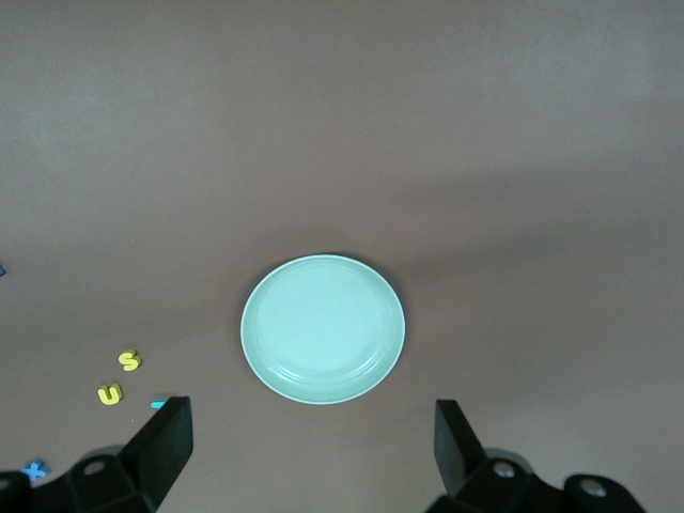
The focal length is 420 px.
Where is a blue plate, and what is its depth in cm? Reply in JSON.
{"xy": [322, 330], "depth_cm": 52.2}
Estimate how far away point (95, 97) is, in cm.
43.1
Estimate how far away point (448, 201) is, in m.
0.49
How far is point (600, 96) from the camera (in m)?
0.47
